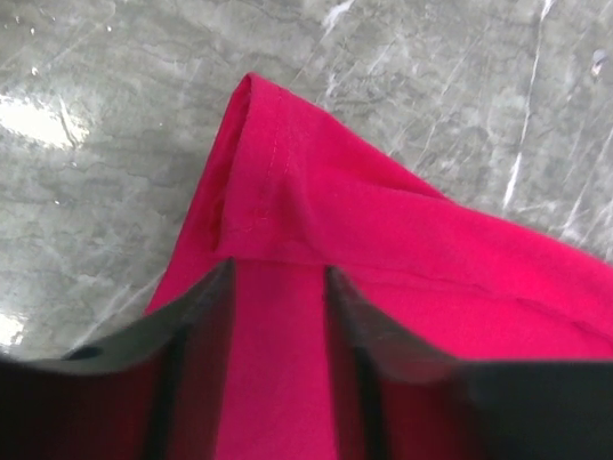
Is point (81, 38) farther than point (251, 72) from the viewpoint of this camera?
No

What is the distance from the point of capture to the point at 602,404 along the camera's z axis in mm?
32

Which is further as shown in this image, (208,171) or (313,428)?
(313,428)

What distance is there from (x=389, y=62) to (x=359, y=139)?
46 mm

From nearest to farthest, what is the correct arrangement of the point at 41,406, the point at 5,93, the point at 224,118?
the point at 41,406 < the point at 5,93 < the point at 224,118

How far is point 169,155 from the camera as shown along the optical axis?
18.4 centimetres

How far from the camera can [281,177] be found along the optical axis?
0.19 metres

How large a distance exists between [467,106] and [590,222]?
133mm

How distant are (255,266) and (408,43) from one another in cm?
13.5

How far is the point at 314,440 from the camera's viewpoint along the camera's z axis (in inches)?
8.87

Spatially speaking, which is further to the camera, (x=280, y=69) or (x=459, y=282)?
(x=459, y=282)

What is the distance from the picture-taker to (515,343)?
0.27 m

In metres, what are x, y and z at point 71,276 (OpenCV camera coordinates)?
(-0.093, 0.019, 0.175)

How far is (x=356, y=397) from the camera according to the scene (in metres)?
0.07

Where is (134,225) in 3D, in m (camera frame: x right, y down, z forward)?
(-0.071, -0.002, 0.182)

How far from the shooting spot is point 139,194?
0.594 feet

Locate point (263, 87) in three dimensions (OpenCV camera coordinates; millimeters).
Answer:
(-19, -61, 190)

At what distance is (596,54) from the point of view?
283mm

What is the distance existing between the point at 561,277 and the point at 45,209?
0.27m

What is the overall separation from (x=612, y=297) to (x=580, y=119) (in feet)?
0.38

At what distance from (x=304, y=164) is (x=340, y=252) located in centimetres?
4.5

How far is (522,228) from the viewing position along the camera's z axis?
0.25m

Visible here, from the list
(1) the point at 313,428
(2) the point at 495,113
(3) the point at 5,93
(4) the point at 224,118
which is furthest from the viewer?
(2) the point at 495,113
